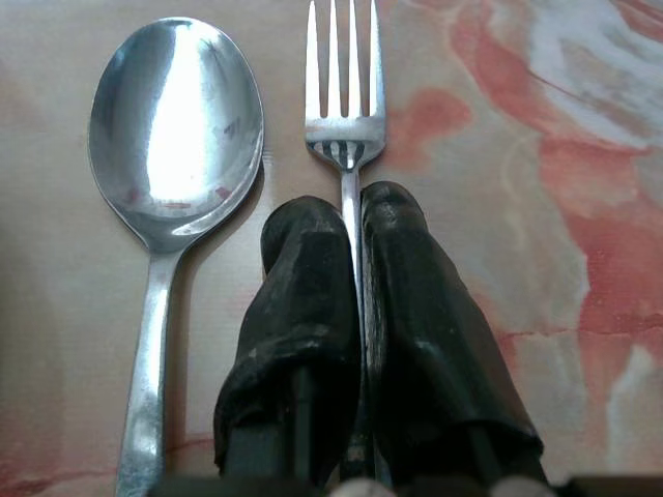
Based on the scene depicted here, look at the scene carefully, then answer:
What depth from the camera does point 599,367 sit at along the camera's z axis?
0.100m

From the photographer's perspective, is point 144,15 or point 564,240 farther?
point 144,15

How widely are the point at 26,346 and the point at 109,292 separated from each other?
0.019 meters

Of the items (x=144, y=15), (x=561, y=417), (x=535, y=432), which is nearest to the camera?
(x=535, y=432)

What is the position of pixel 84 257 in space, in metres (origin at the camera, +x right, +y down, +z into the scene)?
(-0.056, 0.003, 0.095)

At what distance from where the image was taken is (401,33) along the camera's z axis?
149mm

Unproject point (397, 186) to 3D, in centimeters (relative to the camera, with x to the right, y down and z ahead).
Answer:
(1.8, -1.6, 11.0)

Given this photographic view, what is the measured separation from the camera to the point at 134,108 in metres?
0.101

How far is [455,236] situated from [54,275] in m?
0.097

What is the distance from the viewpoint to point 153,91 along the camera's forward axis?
0.102 m

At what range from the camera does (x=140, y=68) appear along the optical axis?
0.103 meters

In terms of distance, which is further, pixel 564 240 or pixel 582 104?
pixel 582 104

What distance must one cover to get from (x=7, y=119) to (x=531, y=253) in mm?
146

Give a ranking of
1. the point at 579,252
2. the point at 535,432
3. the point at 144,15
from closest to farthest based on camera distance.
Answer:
the point at 535,432 → the point at 579,252 → the point at 144,15

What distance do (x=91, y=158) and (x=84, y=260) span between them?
26 mm

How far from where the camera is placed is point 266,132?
0.118 meters

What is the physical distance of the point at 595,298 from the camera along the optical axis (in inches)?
4.25

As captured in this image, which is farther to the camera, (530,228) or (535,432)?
(530,228)

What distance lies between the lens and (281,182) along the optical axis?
0.110 meters

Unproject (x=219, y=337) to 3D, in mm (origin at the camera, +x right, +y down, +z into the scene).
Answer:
(-24, 20, 89)

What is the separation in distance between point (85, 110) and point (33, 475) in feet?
0.296

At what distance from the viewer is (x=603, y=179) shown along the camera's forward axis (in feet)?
0.424

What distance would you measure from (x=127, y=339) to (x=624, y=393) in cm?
11.3
